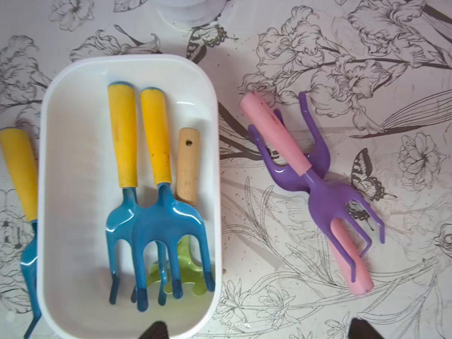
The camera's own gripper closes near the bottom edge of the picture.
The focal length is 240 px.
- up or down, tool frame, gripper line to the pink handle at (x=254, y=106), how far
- I'd say 5.7 cm up.
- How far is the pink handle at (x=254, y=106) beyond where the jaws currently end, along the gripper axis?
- 20.2 cm ahead.
